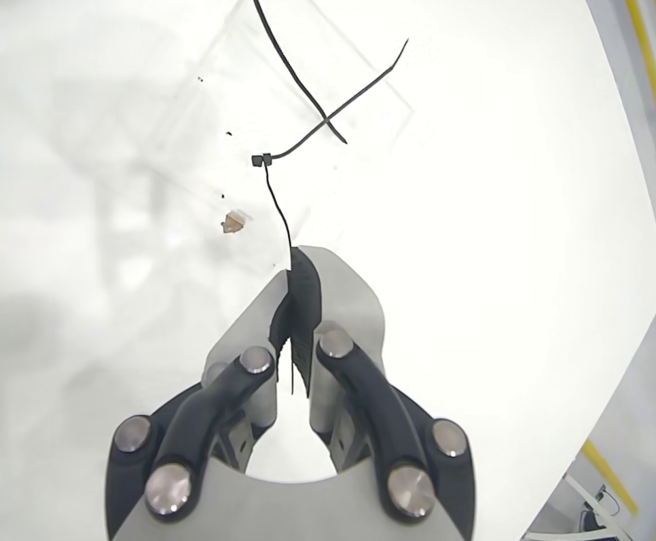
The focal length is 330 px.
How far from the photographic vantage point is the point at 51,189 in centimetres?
13.3

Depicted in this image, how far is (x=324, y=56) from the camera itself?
179 mm

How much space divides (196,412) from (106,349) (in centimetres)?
12.8

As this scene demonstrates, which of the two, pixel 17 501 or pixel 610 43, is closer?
pixel 17 501

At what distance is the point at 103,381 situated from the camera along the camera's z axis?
0.16 metres

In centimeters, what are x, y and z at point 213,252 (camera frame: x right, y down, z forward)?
(-6.5, -0.8, 17.6)

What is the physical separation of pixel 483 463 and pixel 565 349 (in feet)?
0.51

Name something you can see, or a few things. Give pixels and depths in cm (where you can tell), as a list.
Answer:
- table (489,163): 26.1 cm
- zip tie (278,207)
- brown crumb (231,221): 17.6 cm
- curved strap (353,96): 19.3 cm

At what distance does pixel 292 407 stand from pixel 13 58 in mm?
240

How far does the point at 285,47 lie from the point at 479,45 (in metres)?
0.15

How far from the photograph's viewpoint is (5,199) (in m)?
0.12

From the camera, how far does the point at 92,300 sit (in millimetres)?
152

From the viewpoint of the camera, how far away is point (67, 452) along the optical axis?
162 millimetres

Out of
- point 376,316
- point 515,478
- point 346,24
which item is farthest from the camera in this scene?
point 515,478

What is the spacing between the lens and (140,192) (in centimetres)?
15.1

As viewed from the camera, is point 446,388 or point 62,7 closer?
point 62,7

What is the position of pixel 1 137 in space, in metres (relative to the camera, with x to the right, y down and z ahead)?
(-0.141, -0.056, 0.119)

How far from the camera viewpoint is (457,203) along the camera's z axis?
0.25 metres
